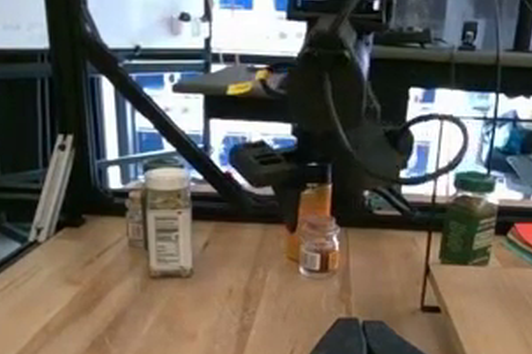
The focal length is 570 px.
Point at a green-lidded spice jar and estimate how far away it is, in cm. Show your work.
Location: (471, 210)
Edge pixels: (447, 215), (495, 223)
Apparent span = √((495 − 447)² + (223 − 215)²) = 49 px
Real span ≈ 5.2 cm
Distance = focal length × real span ÷ apparent span = 570 × 5.2 ÷ 49 = 60.5 cm
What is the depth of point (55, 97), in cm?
72.6
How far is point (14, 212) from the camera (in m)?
0.787
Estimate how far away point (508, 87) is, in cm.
106.2
